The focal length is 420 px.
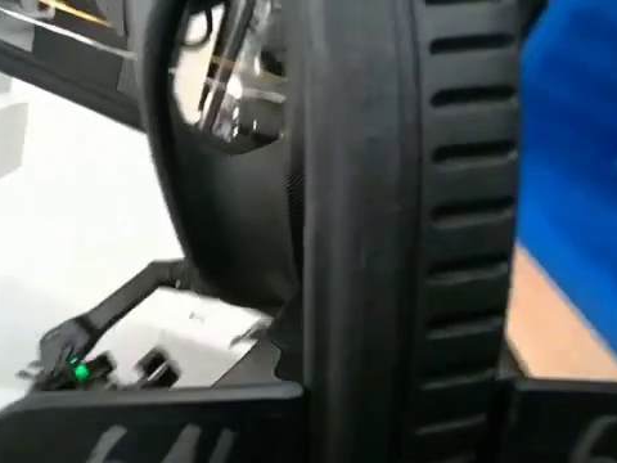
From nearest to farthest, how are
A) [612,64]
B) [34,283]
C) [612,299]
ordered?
[612,299] < [612,64] < [34,283]

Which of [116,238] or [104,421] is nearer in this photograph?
[104,421]

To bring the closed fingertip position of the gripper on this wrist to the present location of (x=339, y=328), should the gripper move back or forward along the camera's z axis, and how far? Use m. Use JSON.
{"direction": "back", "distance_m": 0.053}

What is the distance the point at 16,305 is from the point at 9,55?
2769 millimetres

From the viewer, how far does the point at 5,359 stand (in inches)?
115.04

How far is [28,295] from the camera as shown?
107.97 inches

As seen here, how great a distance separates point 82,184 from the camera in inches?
123.02

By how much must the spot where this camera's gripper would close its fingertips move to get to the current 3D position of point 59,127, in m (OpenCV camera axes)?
(-1.880, -0.796, 3.008)

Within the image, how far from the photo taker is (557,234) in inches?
10.56

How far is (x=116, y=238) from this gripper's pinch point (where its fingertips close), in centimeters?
333.5

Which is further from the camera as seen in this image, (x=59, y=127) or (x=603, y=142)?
(x=59, y=127)

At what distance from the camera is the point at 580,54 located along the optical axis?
0.35 meters

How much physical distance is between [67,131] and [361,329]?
3.65 metres

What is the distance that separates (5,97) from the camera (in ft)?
9.86

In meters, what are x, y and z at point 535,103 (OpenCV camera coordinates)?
(0.205, -0.116, 0.374)

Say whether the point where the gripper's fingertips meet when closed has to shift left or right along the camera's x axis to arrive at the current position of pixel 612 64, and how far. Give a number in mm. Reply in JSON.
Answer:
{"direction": "right", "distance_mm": 250}

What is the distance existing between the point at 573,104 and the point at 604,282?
220mm

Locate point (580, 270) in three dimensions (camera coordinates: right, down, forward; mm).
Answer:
(154, 22, 235)

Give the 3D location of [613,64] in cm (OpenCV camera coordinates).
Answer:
(26.2, -14.3, 35.5)

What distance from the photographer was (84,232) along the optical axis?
3.04 metres

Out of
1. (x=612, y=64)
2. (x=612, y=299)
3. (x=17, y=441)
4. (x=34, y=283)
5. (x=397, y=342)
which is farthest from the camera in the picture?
(x=34, y=283)

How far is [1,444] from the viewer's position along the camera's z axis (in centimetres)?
3.6

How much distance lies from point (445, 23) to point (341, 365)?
0.05 metres

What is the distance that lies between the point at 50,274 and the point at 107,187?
744 millimetres

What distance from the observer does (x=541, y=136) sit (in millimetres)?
387

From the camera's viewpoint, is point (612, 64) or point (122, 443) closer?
point (122, 443)

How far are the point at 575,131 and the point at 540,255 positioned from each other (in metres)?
0.19
